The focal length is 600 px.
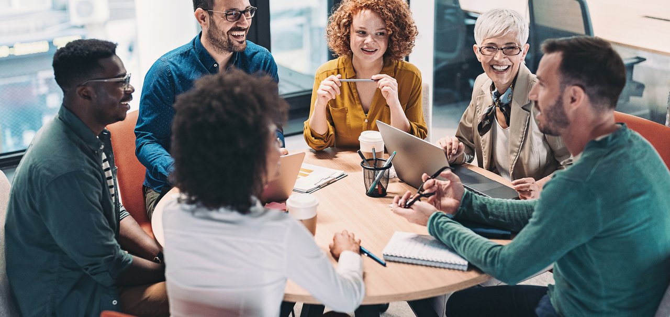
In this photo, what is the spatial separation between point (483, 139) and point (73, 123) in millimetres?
1588

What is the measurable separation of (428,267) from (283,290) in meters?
0.47

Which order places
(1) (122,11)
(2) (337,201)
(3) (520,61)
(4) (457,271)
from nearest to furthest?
(4) (457,271) → (2) (337,201) → (3) (520,61) → (1) (122,11)

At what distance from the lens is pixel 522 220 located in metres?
1.81

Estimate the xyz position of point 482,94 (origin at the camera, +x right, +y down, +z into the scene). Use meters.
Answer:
(0.63, -0.27, 2.57)

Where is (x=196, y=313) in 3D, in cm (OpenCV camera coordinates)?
(-30, 34, 132)

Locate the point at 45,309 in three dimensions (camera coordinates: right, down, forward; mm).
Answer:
(-832, 435, 1738)

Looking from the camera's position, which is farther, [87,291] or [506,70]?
[506,70]

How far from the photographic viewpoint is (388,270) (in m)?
1.63

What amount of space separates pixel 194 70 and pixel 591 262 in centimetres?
184

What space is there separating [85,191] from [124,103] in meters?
0.34

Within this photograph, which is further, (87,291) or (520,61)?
(520,61)

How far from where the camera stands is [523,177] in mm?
2439

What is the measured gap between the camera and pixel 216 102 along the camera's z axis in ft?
4.09

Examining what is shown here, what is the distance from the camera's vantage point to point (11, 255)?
5.69ft

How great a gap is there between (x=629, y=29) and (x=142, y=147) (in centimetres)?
271

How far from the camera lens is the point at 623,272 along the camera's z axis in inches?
57.8

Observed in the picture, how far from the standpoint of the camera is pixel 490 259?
154 cm

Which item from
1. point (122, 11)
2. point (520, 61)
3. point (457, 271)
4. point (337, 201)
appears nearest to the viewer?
point (457, 271)

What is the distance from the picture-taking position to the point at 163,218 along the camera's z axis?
53.2 inches

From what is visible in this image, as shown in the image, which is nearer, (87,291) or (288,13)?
(87,291)

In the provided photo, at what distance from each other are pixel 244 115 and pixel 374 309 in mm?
878

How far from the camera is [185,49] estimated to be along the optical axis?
271 cm
